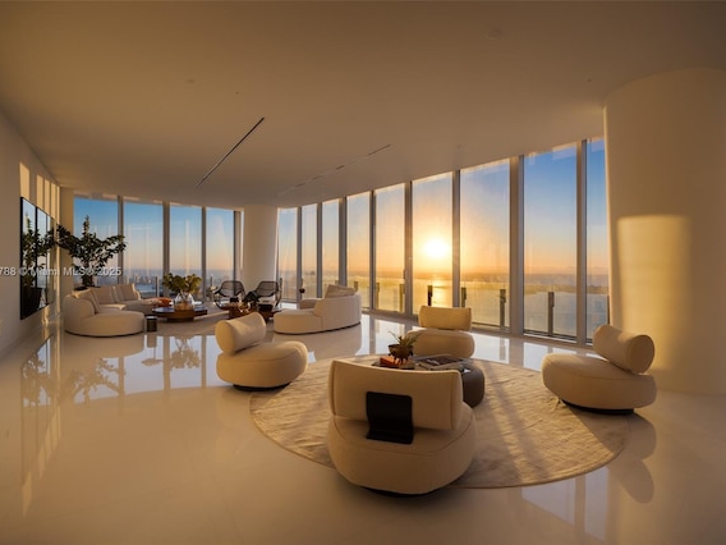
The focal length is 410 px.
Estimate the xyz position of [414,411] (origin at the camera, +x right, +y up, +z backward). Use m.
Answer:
(0.32, -0.85, -2.54)

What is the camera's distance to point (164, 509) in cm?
244

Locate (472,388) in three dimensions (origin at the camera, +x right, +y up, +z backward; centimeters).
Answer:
(108, -114, -406)

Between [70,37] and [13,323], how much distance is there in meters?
4.98

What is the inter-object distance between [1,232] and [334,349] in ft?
17.0

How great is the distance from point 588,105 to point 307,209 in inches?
408

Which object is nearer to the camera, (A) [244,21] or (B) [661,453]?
(B) [661,453]

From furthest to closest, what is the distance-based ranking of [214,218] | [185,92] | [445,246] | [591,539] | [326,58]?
[214,218] > [445,246] > [185,92] > [326,58] > [591,539]

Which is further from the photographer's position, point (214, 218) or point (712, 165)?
point (214, 218)

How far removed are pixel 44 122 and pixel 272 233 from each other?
8269 mm

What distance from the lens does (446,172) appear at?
9.58 metres

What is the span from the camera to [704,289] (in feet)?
15.5

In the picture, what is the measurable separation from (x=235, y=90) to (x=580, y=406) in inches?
209

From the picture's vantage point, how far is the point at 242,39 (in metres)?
4.08

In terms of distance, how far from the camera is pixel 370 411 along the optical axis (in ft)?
8.58

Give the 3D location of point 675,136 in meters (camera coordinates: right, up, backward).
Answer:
(3.66, 1.59, -4.82)

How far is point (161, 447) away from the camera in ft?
10.6

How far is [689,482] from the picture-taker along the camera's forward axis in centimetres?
275

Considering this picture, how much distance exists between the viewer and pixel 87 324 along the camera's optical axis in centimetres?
788

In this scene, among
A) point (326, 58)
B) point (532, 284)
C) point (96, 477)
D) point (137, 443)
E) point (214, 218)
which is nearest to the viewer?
point (96, 477)

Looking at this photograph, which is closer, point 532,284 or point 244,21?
point 244,21

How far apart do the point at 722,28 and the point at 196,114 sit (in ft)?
20.3

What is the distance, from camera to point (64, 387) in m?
4.76
